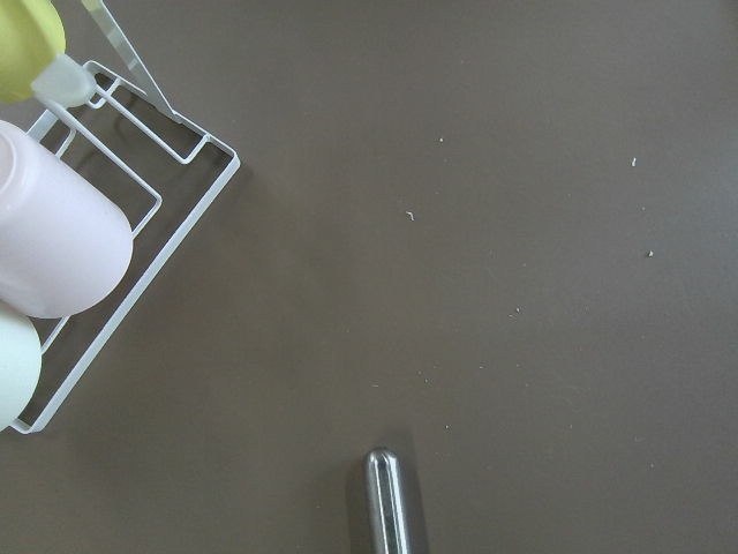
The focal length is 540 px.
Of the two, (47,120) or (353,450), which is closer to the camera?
(353,450)

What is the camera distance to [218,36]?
16.07 inches

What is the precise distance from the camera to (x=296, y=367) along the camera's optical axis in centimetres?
36.5

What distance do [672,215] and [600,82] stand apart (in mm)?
117

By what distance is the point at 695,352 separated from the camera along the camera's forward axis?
381mm

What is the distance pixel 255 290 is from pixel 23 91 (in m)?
0.178

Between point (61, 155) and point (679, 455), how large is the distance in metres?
0.478

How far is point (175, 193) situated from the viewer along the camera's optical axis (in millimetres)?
381

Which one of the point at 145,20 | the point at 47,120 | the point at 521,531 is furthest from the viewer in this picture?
the point at 145,20

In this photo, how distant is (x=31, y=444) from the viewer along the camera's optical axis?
0.348m

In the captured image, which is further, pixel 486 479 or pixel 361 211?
pixel 361 211

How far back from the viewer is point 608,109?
41.3 centimetres

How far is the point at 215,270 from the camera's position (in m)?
0.375

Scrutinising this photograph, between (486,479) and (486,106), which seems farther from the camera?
(486,106)

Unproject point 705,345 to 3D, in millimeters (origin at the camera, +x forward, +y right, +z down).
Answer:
(382, 240, 47)

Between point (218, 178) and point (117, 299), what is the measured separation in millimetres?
108

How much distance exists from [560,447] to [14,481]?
1.180 ft

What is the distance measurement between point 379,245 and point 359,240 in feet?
0.050

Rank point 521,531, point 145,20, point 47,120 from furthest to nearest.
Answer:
point 145,20, point 47,120, point 521,531

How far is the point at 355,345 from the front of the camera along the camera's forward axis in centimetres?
37.0

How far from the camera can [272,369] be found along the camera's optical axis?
36.4 centimetres

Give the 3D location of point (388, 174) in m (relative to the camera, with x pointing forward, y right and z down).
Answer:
(0.394, 0.014, -0.077)

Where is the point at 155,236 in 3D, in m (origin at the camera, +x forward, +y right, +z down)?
(0.375, -0.150, -0.031)
